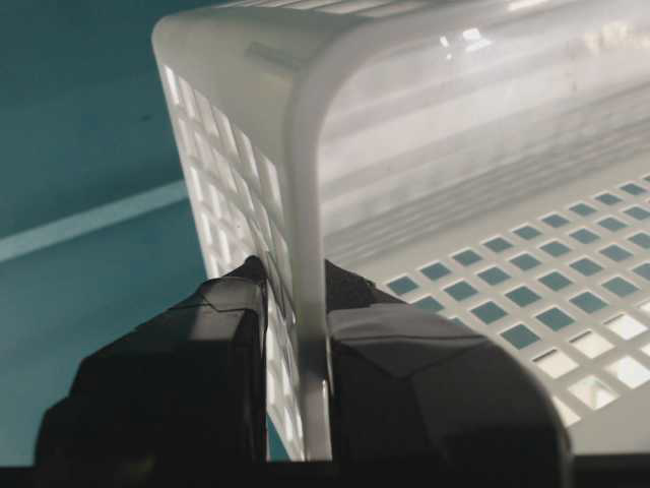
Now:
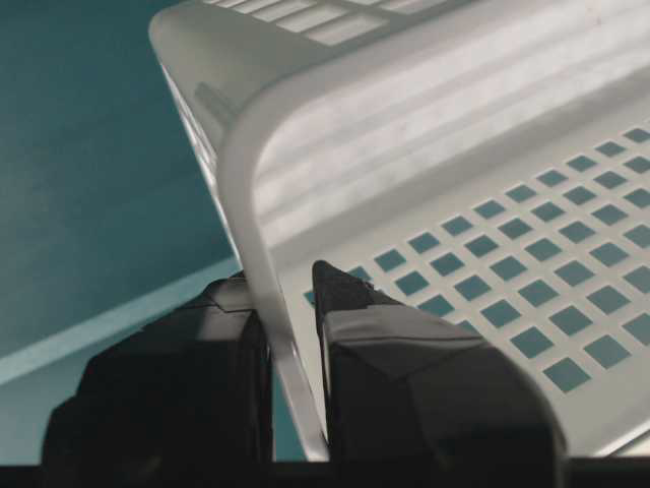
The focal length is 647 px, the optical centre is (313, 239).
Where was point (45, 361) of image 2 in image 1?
out of view
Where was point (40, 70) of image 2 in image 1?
out of view
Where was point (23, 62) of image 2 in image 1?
out of view
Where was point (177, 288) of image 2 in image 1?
[44, 231]
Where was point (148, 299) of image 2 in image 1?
[17, 239]
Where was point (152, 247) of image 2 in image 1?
[23, 193]
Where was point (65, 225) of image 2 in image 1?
out of view
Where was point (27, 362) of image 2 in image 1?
out of view
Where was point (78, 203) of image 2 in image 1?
out of view
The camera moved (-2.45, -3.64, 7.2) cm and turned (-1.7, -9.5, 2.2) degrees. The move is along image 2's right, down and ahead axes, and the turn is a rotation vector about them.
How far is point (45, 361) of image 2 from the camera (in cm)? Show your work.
Match in image 1: out of view, so can't triangulate
Depth by eye ≈ 31.6 cm
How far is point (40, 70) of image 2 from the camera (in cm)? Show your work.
Match in image 1: out of view, so can't triangulate
Depth by eye ≈ 27.3 cm
